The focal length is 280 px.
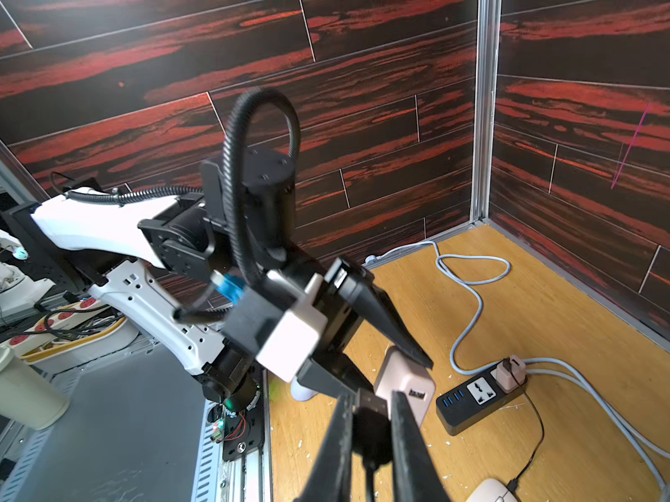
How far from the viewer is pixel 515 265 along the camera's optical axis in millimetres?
673

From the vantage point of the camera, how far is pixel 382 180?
2.531 ft

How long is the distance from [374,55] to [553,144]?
0.430m

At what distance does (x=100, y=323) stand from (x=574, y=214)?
120.8cm

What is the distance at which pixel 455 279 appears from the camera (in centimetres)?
68.8

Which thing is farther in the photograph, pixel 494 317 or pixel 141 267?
pixel 494 317

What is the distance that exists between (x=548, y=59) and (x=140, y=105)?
799 millimetres

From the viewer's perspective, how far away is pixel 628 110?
404mm

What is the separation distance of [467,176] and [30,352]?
127.1 cm

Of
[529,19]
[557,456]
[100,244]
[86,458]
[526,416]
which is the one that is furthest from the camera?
[86,458]

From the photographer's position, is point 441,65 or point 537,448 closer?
point 537,448

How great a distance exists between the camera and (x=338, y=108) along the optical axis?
65.4 centimetres

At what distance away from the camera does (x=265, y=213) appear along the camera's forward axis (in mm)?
213

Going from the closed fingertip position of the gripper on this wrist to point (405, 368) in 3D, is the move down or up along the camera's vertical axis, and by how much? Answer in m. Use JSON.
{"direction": "down", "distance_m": 0.026}

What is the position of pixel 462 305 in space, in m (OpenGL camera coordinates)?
(0.298, -0.118, -0.628)

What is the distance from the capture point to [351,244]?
85.1 centimetres

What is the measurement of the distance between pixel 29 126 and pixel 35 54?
0.118 meters

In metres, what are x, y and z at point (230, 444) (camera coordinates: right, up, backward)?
(-0.184, -0.324, -0.527)

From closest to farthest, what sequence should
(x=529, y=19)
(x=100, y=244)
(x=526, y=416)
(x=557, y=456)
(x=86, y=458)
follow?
(x=100, y=244) < (x=557, y=456) < (x=526, y=416) < (x=529, y=19) < (x=86, y=458)

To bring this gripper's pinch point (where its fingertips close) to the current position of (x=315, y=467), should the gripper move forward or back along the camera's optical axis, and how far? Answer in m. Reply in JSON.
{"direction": "back", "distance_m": 0.031}

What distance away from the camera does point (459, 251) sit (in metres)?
0.766

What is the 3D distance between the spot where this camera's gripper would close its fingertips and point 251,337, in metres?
0.077

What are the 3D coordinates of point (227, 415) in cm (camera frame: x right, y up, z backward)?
(-20.4, -29.6, -56.7)

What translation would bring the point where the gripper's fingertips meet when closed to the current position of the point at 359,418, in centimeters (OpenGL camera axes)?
(-0.3, 0.4, 1.3)

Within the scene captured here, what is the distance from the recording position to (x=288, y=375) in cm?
14.9

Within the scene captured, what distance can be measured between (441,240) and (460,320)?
1.045ft

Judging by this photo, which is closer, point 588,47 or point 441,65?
point 588,47
